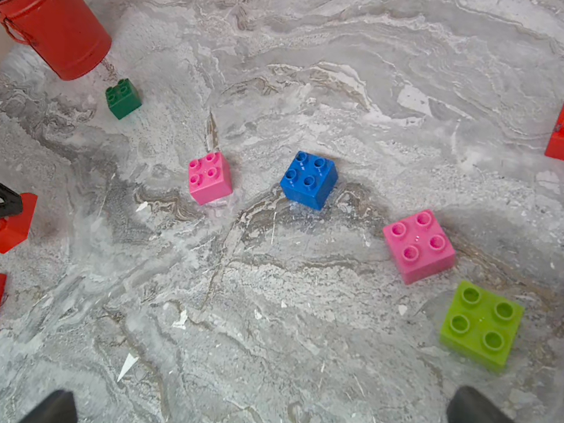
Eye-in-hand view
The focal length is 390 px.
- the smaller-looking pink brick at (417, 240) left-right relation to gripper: right
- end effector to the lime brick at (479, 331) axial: 9.2 cm
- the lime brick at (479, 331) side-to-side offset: right 11.2 cm
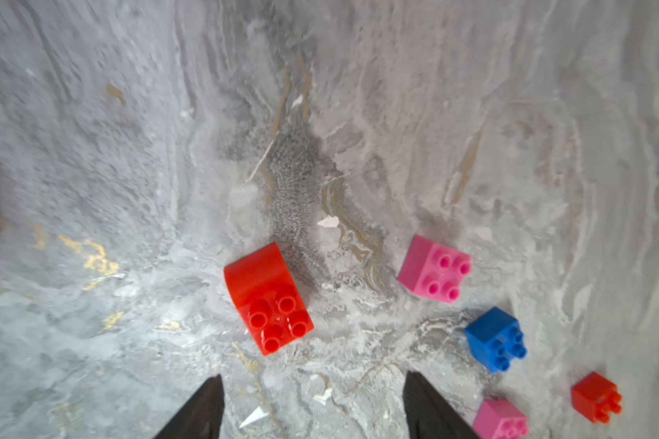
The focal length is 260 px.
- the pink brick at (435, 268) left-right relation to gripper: right
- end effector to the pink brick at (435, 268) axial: 6.9 cm
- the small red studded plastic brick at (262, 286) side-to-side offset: left 2.6 cm
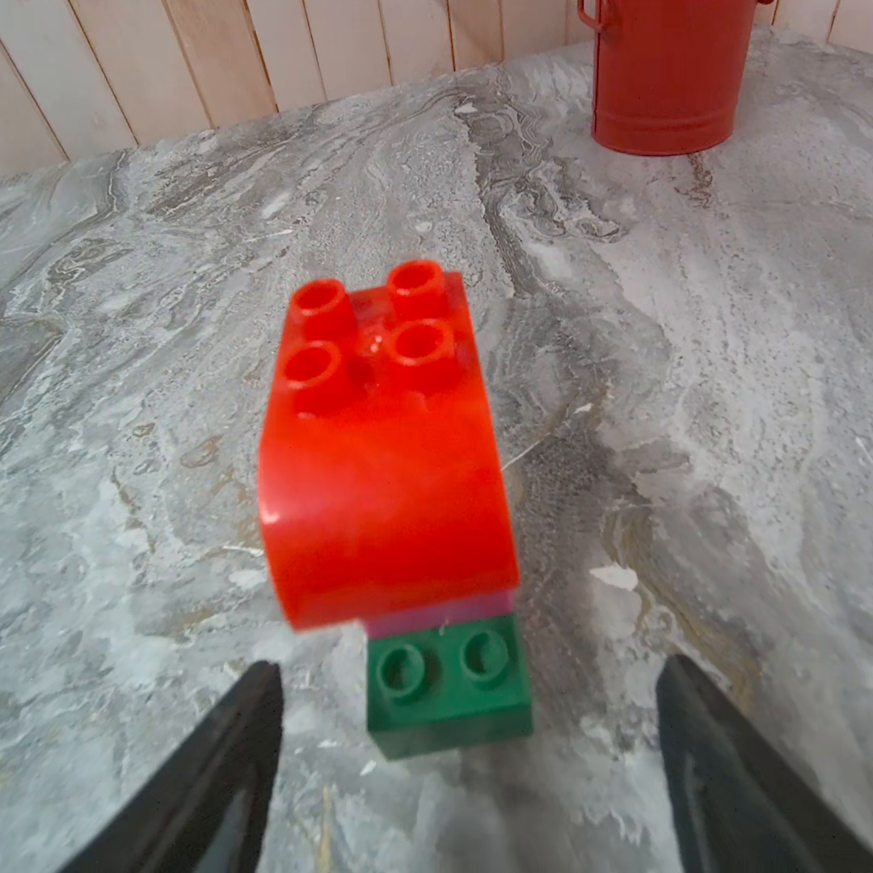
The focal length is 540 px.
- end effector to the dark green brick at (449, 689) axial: 0.7 cm
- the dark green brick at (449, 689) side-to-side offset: left 0.6 cm
